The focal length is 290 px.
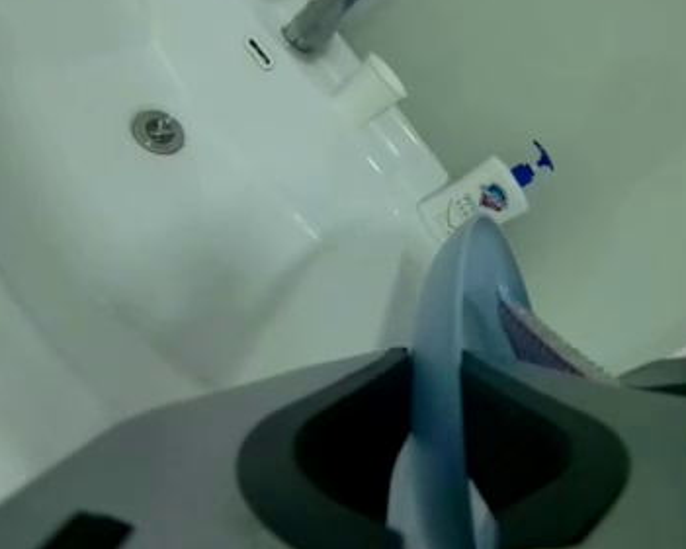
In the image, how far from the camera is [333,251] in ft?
1.266

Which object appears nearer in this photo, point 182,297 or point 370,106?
point 182,297

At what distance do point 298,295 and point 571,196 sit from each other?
1.862 ft

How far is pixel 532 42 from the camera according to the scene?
0.342m

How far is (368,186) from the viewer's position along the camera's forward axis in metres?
0.382

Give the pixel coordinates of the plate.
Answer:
(462, 335)

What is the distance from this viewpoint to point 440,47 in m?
0.413

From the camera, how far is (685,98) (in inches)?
10.10

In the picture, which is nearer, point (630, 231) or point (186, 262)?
point (186, 262)

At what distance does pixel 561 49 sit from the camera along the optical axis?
1.072ft

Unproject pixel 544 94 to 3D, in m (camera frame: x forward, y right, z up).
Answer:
(0.388, 0.362, 0.328)

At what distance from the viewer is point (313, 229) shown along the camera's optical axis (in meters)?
0.394

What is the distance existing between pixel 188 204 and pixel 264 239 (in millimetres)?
95

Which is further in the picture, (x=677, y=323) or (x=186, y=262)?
(x=677, y=323)

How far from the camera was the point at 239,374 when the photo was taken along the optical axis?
30.4 cm

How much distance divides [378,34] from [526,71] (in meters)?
0.296

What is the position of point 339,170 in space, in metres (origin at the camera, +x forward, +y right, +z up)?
(0.372, -0.009, 0.133)

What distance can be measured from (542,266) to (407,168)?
44.7cm
